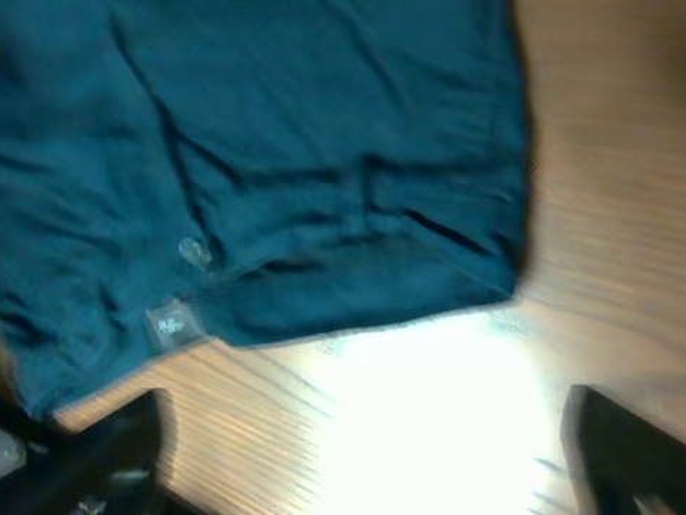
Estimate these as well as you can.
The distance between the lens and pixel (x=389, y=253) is 0.241m.
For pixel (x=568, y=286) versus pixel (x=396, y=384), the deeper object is pixel (x=396, y=384).
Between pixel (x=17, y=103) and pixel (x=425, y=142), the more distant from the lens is pixel (x=17, y=103).
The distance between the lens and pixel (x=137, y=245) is 0.317m.
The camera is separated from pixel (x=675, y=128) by 0.188m.
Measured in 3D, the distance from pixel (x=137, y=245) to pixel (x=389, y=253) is 0.179m.
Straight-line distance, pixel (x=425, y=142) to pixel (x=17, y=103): 0.314m.
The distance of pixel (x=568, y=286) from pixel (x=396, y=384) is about 0.105m.
